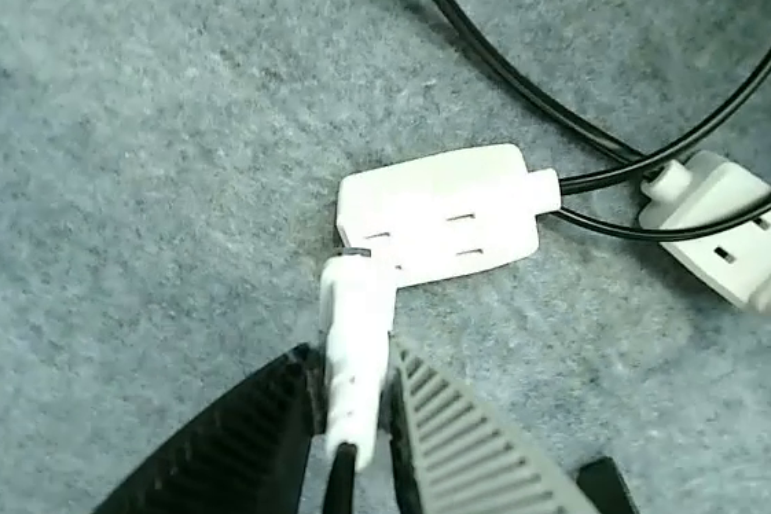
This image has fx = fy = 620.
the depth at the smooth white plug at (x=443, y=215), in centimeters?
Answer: 17.5 cm
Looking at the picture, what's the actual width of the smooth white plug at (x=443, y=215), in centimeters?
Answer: 3.6 cm
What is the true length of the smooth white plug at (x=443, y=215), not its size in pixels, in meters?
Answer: 0.062 m
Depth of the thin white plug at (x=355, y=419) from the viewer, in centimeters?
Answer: 11.3 cm
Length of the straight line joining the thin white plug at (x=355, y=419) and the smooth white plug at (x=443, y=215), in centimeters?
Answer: 7.9 cm
